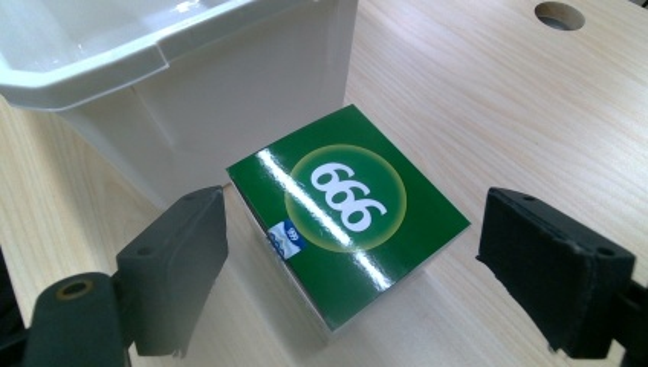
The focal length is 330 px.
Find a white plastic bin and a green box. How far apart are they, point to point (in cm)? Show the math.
White plastic bin: at (182, 80), depth ≈ 14.3 cm
Green box: at (356, 217), depth ≈ 14.1 cm
Gap in the image plane ≈ 9.5 cm
Depth gap = 14.3 - 14.1 = 0.2 cm
Straight-line distance = √(gap in the image plane² + depth gap²) = √(9.5² + 0.2²) = 9.5 cm
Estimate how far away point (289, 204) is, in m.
0.144
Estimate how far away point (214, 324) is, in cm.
18.8
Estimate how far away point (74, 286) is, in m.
0.062
